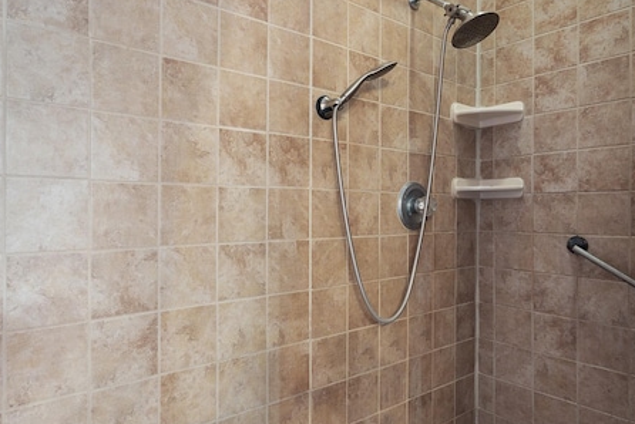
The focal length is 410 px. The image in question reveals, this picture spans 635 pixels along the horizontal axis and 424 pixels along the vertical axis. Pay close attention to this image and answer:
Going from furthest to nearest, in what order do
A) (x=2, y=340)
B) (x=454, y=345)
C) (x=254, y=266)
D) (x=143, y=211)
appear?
(x=454, y=345) > (x=254, y=266) > (x=143, y=211) > (x=2, y=340)

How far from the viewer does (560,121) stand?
1.52 metres

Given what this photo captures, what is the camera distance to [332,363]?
1.21m

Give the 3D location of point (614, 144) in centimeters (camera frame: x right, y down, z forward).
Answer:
(96, -22, 140)

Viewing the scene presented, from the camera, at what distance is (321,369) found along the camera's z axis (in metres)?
1.18

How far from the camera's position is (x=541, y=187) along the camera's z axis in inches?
61.6

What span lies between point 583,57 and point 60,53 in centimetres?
158

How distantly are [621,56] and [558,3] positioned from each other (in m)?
0.30

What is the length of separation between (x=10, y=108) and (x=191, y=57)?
384 millimetres

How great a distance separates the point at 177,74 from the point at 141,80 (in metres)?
0.08

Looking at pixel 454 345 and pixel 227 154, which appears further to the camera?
pixel 454 345

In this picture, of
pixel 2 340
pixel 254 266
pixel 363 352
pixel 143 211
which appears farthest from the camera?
pixel 363 352

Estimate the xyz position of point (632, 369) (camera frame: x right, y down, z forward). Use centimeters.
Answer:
(100, 50, 136)

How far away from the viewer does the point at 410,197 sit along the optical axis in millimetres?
1445

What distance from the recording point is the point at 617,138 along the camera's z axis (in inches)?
54.9

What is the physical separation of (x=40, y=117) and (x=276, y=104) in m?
0.55

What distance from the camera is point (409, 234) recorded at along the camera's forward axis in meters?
1.46

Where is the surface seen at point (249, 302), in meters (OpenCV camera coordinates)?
(-0.18, 0.23, 1.03)

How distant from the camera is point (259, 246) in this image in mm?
1053

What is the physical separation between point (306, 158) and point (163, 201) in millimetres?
429

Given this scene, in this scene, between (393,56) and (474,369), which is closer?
(393,56)

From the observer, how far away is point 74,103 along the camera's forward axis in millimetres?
782

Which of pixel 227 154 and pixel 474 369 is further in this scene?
pixel 474 369
